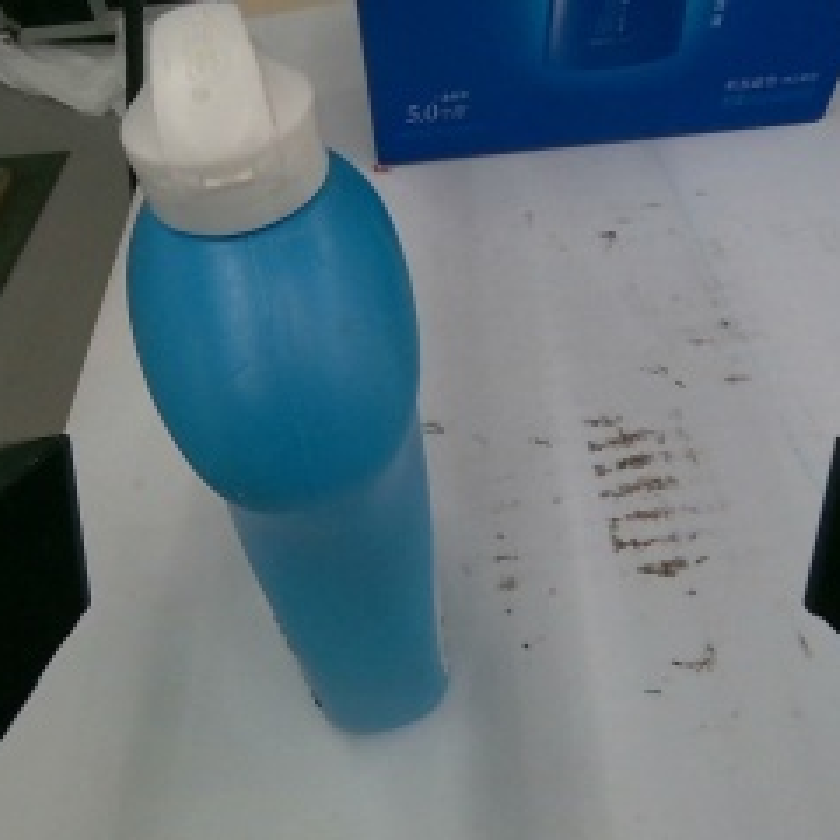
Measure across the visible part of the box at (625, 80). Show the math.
Actual size ≈ 24.3 cm
Edge pixels: (369, 80), (834, 80)
Apparent size = 834 − 369 = 465 px
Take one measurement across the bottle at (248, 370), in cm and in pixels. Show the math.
Actual size ≈ 4.8 cm
Edge pixels: (149, 383), (417, 350)
Apparent size = √((417 − 149)² + (383 − 350)²) = 270 px
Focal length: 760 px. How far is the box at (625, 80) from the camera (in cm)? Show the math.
Distance = focal length × actual size ÷ apparent size = 760 × 24.3 ÷ 465 = 39.7 cm
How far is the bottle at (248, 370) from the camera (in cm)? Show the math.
Distance = focal length × actual size ÷ apparent size = 760 × 4.8 ÷ 270 = 13.5 cm
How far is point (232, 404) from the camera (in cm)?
12.8
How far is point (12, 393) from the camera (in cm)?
128.2
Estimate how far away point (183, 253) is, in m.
0.128
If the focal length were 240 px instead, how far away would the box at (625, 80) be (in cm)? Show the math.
Distance = focal length × actual size ÷ apparent size = 240 × 24.3 ÷ 465 = 12.5 cm
